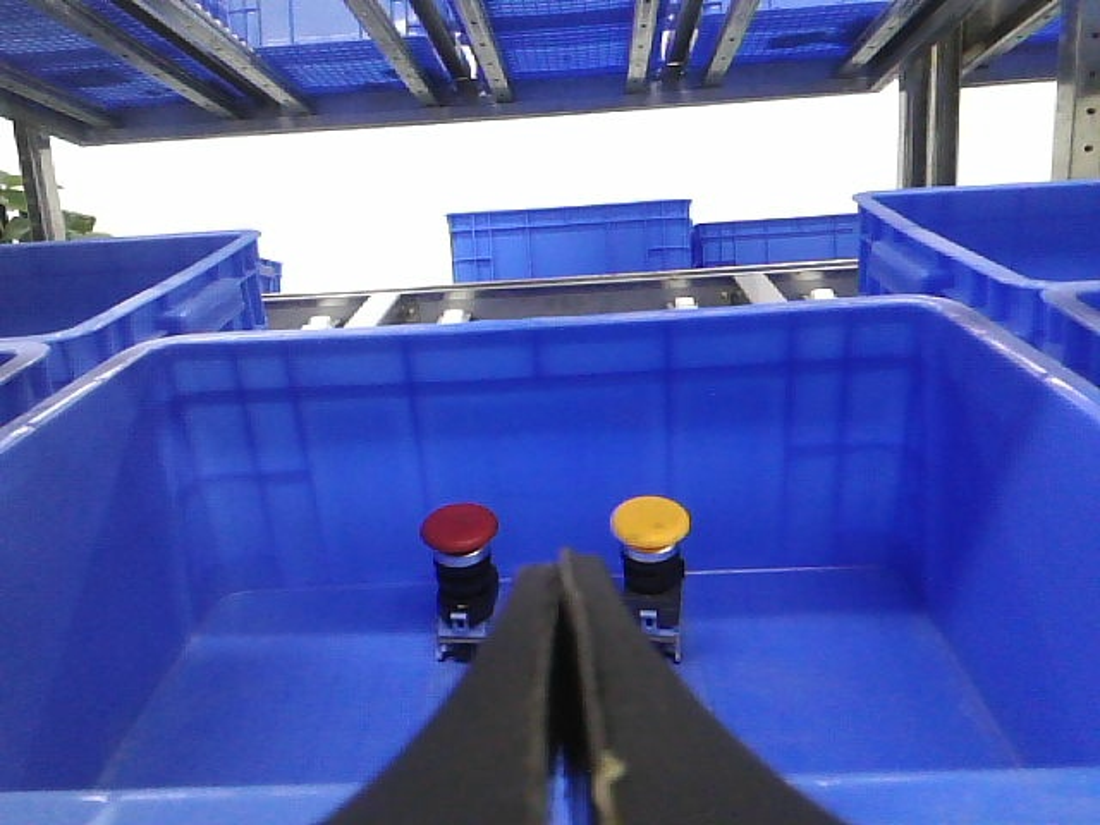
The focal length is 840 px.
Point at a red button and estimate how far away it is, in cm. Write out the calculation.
Location: (459, 535)
Edge pixels: (420, 529), (497, 529)
Span in the image = 497 - 420 = 77 px
True span ~ 3.9 cm
Depth = focal length * true span / span in the image = 840 * 3.9 / 77 = 42.5 cm
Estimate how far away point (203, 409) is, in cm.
46.6
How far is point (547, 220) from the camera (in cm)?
150.8
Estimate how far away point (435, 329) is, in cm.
45.0
